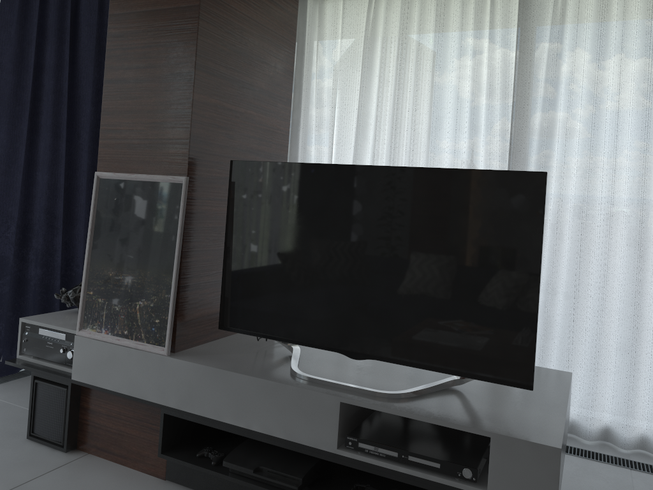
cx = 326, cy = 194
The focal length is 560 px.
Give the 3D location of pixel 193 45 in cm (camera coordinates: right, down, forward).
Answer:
(-53, -60, 226)

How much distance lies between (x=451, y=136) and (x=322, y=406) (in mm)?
1950

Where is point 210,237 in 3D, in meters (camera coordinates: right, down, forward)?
(-0.50, 0.18, 2.40)

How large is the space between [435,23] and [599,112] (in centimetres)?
106

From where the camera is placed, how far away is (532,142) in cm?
313

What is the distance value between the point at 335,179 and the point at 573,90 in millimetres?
1636

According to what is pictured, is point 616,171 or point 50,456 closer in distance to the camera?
point 50,456

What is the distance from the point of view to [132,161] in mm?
2373

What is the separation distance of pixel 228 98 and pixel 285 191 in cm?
54

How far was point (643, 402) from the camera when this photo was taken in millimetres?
2833

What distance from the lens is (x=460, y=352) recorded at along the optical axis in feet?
6.24

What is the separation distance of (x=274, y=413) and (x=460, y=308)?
743 mm

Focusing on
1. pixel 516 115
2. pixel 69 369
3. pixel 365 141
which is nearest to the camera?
pixel 69 369

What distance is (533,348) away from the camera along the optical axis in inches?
71.1

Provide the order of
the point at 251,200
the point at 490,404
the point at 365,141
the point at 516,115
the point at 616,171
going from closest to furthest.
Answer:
1. the point at 490,404
2. the point at 251,200
3. the point at 616,171
4. the point at 516,115
5. the point at 365,141

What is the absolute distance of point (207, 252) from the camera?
2.39 metres

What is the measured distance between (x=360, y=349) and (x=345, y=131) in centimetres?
183

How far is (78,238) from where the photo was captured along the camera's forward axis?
148 inches

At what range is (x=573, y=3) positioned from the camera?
3049 mm

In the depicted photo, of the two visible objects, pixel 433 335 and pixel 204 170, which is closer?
pixel 433 335

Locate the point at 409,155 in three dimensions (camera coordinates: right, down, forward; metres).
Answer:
(0.50, -0.24, 3.41)

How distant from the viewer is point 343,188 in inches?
83.2

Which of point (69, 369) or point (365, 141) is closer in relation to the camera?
point (69, 369)
